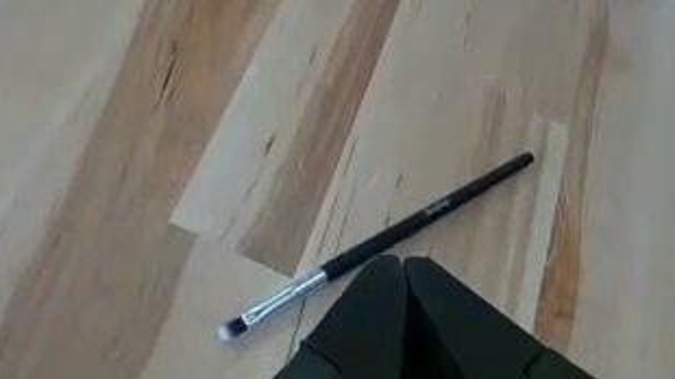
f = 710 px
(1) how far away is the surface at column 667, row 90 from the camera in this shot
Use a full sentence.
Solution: The depth of the surface at column 667, row 90 is 32.4 centimetres.
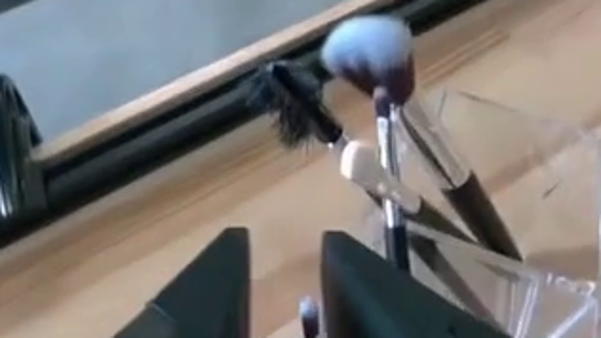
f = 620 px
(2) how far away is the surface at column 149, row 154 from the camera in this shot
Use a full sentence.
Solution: The depth of the surface at column 149, row 154 is 28.5 centimetres.
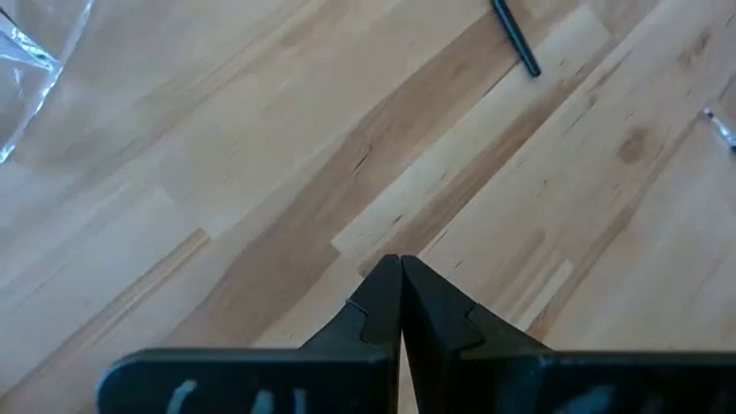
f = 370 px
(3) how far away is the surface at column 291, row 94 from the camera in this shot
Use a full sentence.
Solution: The depth of the surface at column 291, row 94 is 22.7 centimetres.
